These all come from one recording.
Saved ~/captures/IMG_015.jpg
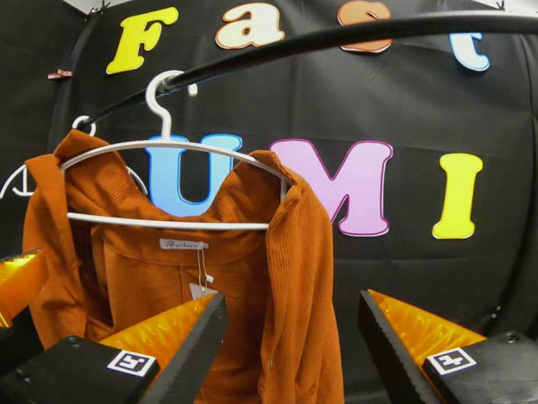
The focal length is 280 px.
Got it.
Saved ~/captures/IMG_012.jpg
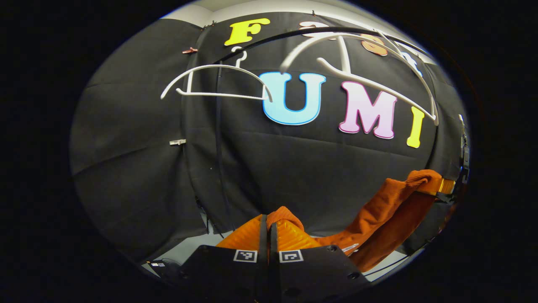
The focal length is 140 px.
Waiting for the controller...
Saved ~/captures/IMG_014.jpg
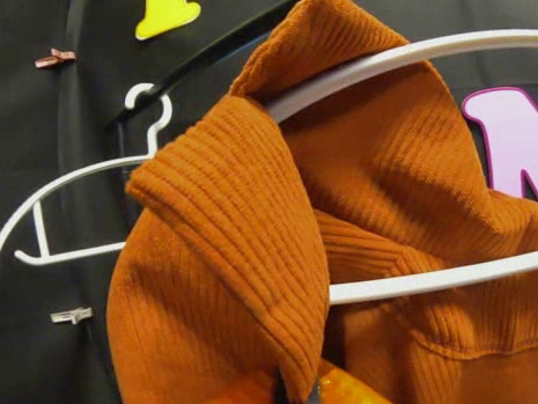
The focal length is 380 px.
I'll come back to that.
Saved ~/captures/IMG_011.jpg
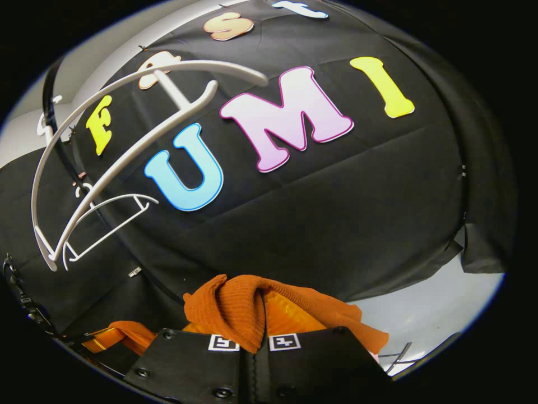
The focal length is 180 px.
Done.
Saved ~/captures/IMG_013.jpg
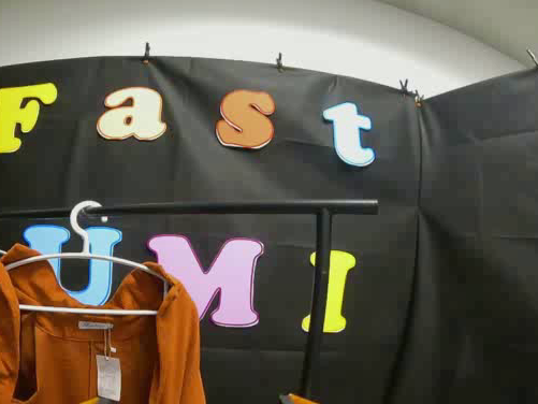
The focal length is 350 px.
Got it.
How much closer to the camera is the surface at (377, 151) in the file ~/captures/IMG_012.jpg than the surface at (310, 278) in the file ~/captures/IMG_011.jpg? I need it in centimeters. 14.2 cm
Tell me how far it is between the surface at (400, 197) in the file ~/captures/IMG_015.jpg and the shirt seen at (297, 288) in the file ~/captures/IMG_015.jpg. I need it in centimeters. 56.3 cm
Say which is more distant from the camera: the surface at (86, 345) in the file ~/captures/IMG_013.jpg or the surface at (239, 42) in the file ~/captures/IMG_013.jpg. The surface at (239, 42) in the file ~/captures/IMG_013.jpg
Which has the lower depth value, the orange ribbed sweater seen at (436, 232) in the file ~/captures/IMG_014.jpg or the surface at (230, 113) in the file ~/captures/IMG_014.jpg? The surface at (230, 113) in the file ~/captures/IMG_014.jpg
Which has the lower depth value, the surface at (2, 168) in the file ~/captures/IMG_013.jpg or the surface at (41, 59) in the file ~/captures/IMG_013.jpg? The surface at (2, 168) in the file ~/captures/IMG_013.jpg
